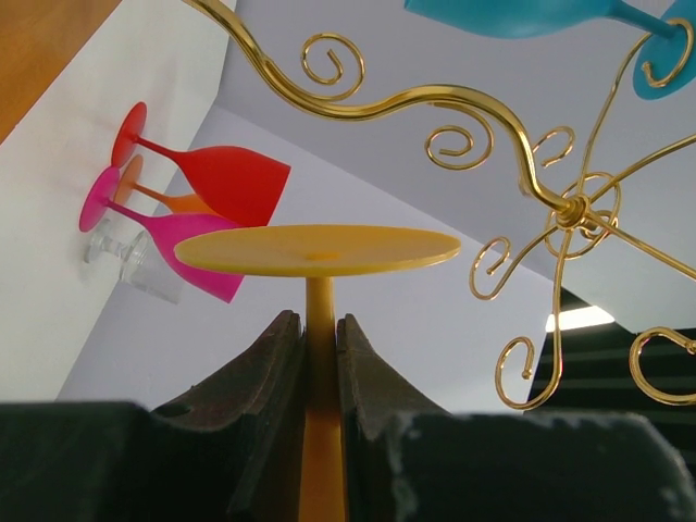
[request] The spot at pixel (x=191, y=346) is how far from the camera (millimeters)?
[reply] I'd say 831 millimeters.
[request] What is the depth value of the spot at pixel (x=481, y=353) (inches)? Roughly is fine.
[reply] About 42 inches.
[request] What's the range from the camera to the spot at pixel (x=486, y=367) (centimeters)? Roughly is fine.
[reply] The depth is 106 centimeters.
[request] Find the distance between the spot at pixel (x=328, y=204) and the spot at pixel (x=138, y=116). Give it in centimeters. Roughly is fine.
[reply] It's about 56 centimeters.
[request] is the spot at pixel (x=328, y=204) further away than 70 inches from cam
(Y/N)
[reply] N
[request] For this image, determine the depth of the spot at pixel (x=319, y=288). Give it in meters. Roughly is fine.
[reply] 0.12 meters or so.
